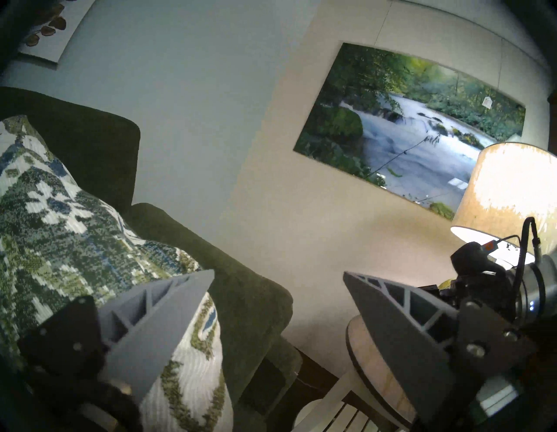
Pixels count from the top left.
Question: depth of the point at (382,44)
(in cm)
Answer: It's 112.9 cm away.

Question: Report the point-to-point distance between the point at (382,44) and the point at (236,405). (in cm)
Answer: Approximately 180.3 cm.

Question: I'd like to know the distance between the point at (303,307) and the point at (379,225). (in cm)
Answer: 69.7 cm

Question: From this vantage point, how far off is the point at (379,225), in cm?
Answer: Roughly 115.2 cm from the viewpoint.

